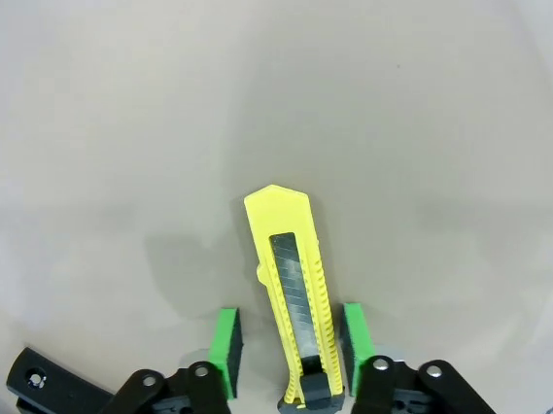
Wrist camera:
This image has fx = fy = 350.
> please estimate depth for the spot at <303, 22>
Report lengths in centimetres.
About 10.5 cm
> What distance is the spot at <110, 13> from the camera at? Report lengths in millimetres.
About 101 mm
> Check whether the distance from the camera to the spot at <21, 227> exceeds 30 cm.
No
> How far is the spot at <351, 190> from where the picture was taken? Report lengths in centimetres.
About 13.1 cm
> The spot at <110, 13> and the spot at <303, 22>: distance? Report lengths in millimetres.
About 67 mm
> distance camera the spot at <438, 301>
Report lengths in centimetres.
About 15.6 cm
